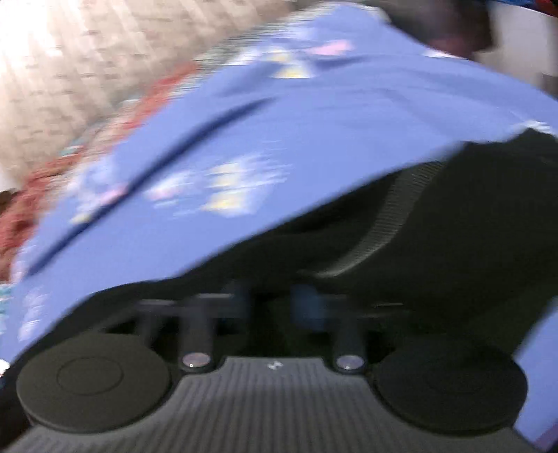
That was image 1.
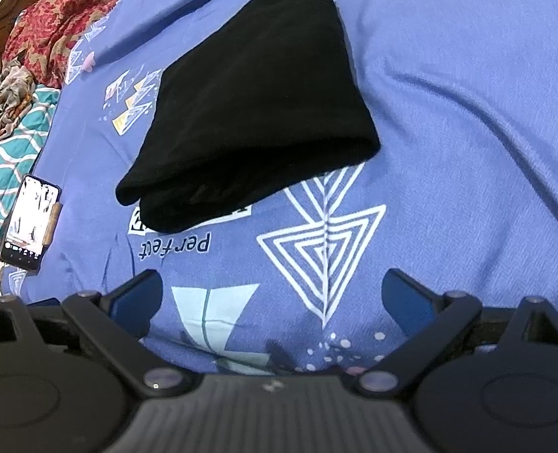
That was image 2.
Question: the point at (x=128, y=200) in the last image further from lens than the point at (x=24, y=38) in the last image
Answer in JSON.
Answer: {"estimate": false}

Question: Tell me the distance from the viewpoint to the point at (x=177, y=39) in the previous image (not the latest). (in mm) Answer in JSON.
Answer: {"estimate_mm": 884}

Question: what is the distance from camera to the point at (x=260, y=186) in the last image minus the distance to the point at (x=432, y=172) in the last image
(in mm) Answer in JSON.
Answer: {"estimate_mm": 56}

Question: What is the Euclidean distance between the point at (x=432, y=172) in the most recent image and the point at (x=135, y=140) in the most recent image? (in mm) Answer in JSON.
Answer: {"estimate_mm": 339}

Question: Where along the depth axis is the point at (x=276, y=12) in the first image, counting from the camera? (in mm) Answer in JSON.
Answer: {"estimate_mm": 864}

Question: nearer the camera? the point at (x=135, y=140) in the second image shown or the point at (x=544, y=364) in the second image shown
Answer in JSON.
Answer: {"estimate": "point at (x=544, y=364) in the second image shown"}

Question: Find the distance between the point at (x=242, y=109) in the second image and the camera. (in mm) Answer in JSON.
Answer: {"estimate_mm": 242}

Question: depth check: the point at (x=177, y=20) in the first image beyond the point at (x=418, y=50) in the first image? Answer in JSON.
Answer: {"estimate": true}

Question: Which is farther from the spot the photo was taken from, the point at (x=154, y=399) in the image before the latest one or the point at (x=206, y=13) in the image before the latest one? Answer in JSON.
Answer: {"estimate": "point at (x=206, y=13) in the image before the latest one"}

